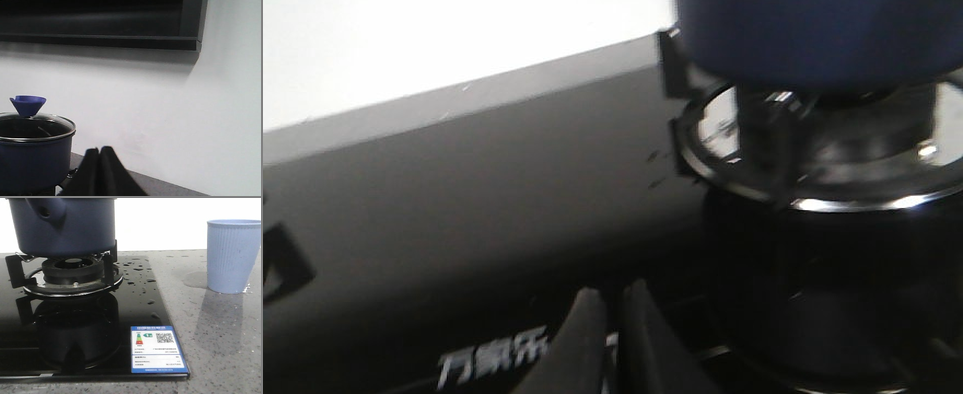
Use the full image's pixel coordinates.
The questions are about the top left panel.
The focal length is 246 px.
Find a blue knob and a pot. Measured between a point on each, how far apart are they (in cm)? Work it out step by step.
Blue knob: pixel (28, 105), depth ≈ 41.1 cm
Pot: pixel (21, 162), depth ≈ 35.6 cm
Offset in the image plane ≈ 8.0 cm
Depth offset = 41.1 − 35.6 = 5.5 cm
Straight-line distance = √(offset in the image plane² + depth offset²) = √(8.0² + 5.5²) = 9.7 cm
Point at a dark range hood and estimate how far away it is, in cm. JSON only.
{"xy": [75, 12], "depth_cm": 63.9}
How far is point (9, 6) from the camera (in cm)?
75.6
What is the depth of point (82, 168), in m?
0.091
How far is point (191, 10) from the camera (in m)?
0.471
